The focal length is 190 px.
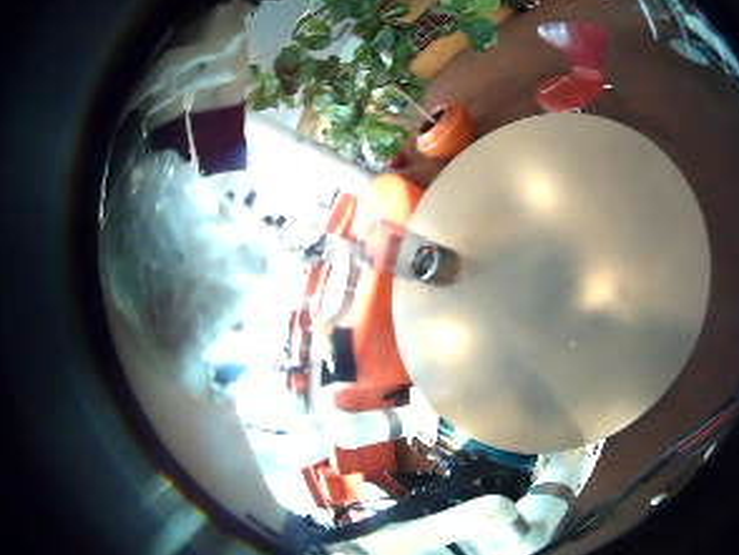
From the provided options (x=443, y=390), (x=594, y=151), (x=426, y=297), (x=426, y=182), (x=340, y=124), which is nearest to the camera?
(x=594, y=151)

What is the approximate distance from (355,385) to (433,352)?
3.327 ft

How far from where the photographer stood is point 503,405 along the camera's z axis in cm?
28.8

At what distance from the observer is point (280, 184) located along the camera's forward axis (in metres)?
4.771

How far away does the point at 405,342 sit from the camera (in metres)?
0.617

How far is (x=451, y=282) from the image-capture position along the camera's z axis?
48.5cm

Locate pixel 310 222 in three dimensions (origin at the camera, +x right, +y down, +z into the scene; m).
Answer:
(-1.728, -1.477, 5.344)

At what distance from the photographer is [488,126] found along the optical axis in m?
1.230

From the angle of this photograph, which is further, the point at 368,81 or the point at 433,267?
the point at 368,81

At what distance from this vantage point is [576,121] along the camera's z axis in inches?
6.03

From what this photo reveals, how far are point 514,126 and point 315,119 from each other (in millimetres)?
6016

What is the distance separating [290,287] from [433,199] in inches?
211.32

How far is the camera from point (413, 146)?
2689 mm

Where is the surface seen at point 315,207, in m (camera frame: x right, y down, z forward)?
(-1.633, -1.918, 5.321)

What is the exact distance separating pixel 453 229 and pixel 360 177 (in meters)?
3.010

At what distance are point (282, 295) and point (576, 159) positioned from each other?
5929 millimetres

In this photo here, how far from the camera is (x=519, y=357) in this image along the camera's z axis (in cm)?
28.3

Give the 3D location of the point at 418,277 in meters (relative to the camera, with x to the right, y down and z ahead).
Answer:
(0.119, 0.002, 0.462)

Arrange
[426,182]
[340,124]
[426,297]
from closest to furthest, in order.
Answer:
[426,297] → [340,124] → [426,182]

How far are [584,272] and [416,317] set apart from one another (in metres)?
0.479

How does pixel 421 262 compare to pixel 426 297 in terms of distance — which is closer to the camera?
pixel 421 262

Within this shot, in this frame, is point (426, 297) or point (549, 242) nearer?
point (549, 242)

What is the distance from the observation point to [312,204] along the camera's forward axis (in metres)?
5.290
